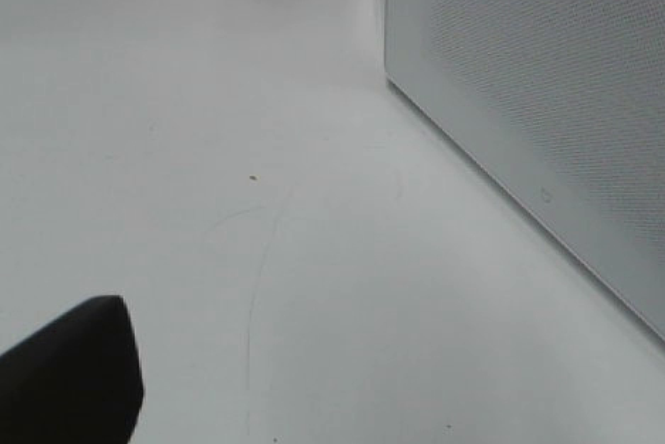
1. If the end effector should aim straight at the white microwave at x=641, y=41, what in-plane move is needed in inches? Round it. Leave out the unit. Positive means right and down.
(4, -1)
2. Along the tool's pointing axis, how far past the tip is the white microwave at x=641, y=41 in inches? Round it. Leave out the unit.
9
